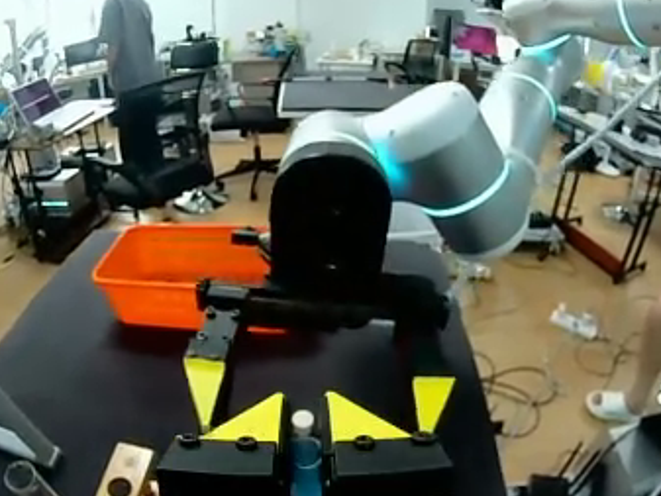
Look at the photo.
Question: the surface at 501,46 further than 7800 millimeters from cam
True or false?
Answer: False.

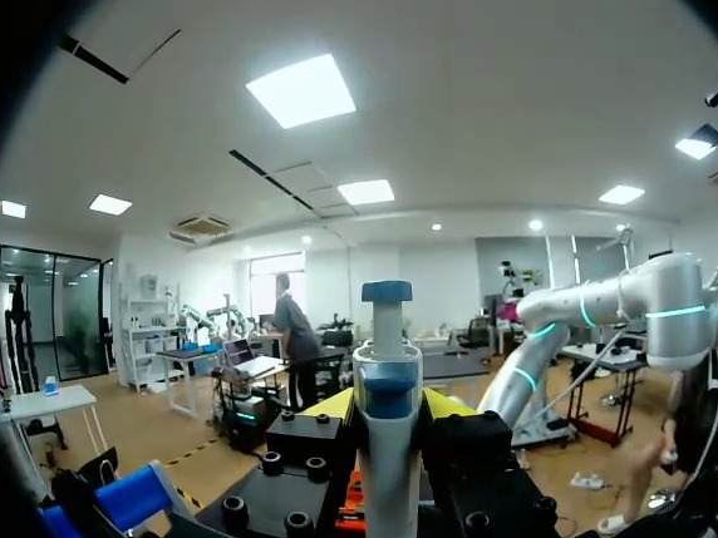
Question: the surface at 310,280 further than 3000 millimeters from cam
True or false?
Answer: True.

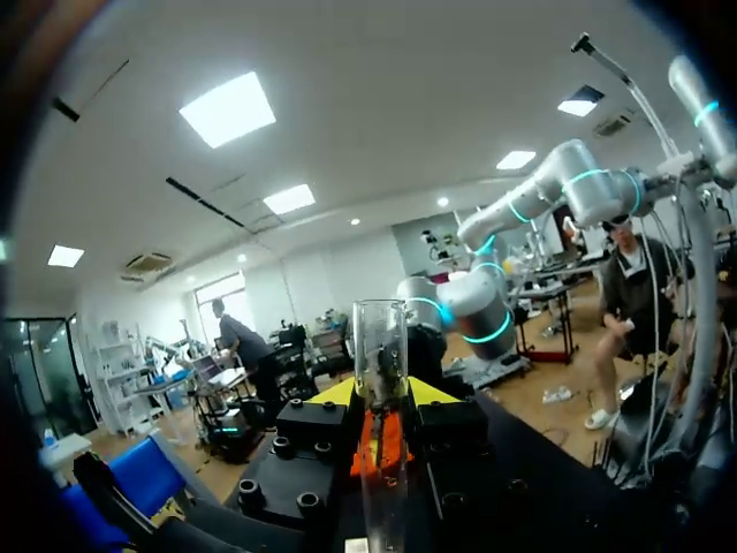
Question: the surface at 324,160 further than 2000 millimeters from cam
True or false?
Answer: True.

